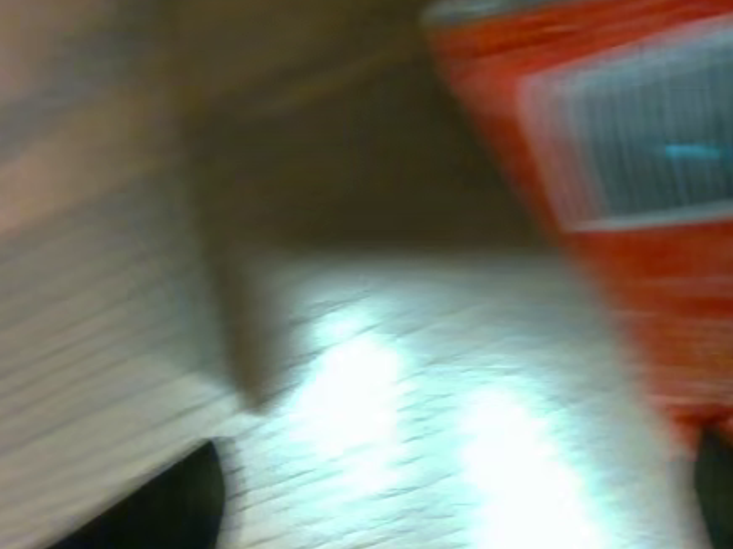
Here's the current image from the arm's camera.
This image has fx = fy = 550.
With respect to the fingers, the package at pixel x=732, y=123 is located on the right.
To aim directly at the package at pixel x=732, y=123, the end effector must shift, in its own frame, up.
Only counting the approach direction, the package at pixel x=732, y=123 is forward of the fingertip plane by 0.020 metres.
